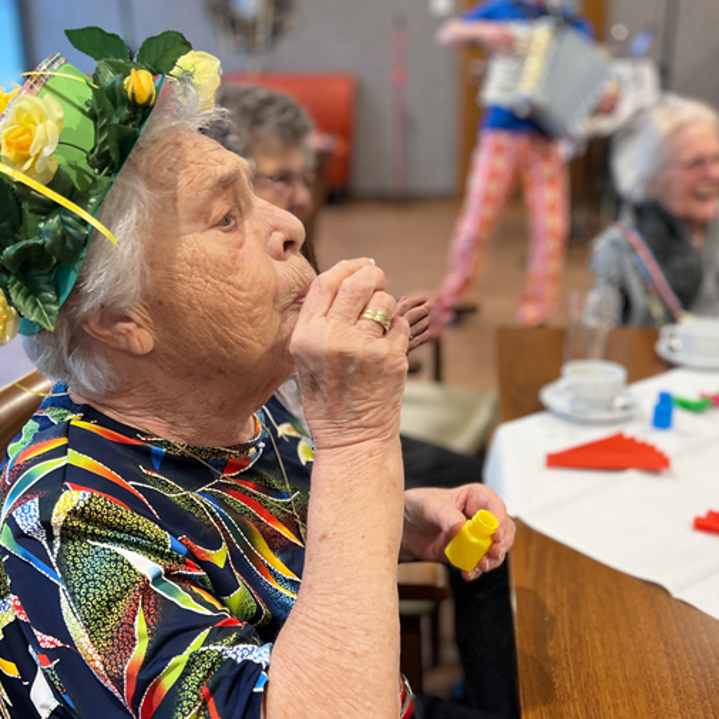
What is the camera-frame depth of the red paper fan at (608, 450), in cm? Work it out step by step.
Edge pixels: (546, 455), (669, 459)
True span across the view ≈ 18.7 cm
Apparent span = √((669 - 546)² + (459 - 455)²) = 123 px
Focal length ≈ 850 px
Depth = focal length × true span / apparent span = 850 × 18.7 / 123 = 129.2 cm
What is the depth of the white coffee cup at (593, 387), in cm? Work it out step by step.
Edge pixels: (561, 381), (626, 381)
True span across the view ≈ 11.0 cm
Apparent span = 626 - 561 = 65 px
Depth = focal length × true span / apparent span = 850 × 11.0 / 65 = 143.8 cm
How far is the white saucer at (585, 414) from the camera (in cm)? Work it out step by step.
Edge pixels: (539, 397), (638, 408)
True span across the view ≈ 17.2 cm
Apparent span = √((638 - 539)² + (408 - 397)²) = 100 px
Depth = focal length × true span / apparent span = 850 × 17.2 / 100 = 146.2 cm
